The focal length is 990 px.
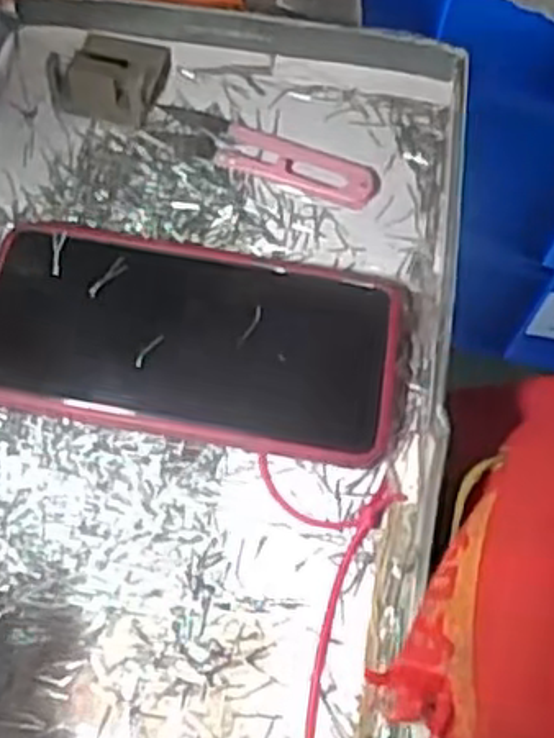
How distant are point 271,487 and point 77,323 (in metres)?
0.097

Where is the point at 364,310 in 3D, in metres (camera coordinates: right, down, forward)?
(0.034, -0.023, 0.386)

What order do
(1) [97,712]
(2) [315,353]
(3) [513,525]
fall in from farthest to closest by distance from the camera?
1. (2) [315,353]
2. (1) [97,712]
3. (3) [513,525]

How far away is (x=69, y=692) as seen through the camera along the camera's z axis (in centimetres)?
34.5

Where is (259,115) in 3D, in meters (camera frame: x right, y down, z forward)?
(-0.008, -0.116, 0.446)

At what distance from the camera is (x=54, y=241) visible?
0.389 meters

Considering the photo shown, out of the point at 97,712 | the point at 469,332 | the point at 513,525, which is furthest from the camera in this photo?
the point at 469,332

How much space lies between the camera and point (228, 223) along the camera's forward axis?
1.372ft

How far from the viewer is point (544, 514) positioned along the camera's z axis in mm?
272

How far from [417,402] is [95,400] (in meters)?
0.125

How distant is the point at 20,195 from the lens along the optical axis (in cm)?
42.2

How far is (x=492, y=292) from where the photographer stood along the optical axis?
1012 mm

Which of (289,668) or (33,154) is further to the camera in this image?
(33,154)

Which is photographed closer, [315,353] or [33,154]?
[315,353]

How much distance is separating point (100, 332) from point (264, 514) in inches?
3.66

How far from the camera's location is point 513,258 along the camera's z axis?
92.1cm

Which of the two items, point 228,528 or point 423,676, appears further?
point 228,528

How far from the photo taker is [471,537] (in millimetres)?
321

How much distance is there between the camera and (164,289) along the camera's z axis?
0.386 m

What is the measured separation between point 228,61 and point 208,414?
0.175 metres

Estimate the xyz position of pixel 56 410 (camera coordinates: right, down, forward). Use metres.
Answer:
(-0.083, 0.015, 0.371)

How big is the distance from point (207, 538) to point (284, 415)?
53mm

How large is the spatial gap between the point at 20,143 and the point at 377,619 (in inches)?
9.93
